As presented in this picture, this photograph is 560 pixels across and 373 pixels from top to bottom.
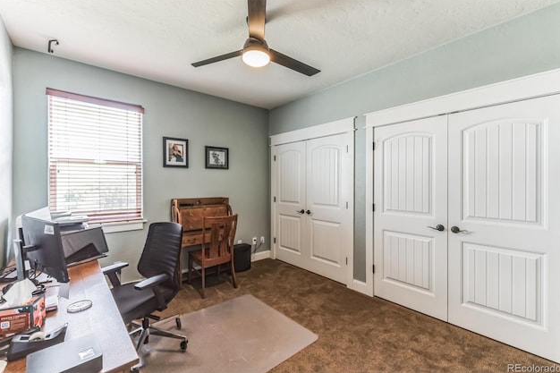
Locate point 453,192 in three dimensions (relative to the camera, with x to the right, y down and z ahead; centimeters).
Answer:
(161, 6, 229)

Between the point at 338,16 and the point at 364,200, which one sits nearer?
the point at 338,16

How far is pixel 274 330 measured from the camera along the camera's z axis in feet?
7.33

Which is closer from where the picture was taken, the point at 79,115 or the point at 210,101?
the point at 79,115

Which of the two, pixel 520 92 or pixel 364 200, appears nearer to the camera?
pixel 520 92

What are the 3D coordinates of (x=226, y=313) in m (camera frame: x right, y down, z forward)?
(-0.54, 1.30, 2.51)

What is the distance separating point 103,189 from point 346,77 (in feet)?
10.5

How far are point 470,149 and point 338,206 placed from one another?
154cm

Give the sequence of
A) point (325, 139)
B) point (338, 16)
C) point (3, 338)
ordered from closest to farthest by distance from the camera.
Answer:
point (3, 338)
point (338, 16)
point (325, 139)

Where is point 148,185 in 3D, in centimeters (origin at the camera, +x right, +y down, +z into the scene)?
(-170, -1, 315)

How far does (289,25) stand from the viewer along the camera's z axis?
202 cm

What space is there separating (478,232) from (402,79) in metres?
1.67

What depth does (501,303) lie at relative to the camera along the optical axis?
2050 millimetres

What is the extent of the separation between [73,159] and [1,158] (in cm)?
76

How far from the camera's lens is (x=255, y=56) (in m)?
1.74

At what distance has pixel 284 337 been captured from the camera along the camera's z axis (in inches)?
83.9

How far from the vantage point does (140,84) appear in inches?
120

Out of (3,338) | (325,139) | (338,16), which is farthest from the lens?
(325,139)

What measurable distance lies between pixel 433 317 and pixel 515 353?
1.97 feet

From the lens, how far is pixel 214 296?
2.88 m

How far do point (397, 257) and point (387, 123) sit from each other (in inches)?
58.0

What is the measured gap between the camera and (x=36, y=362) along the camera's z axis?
0.81m

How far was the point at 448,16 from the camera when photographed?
75.9 inches
